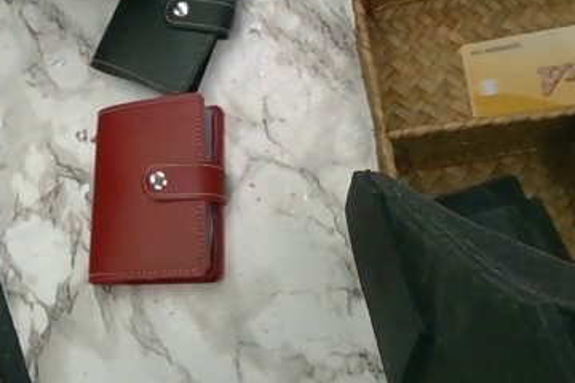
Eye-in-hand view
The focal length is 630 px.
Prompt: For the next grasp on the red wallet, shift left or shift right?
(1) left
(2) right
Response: 1

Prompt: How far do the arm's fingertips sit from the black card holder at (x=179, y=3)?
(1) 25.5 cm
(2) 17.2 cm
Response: 1

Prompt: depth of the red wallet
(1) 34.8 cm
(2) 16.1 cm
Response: 1

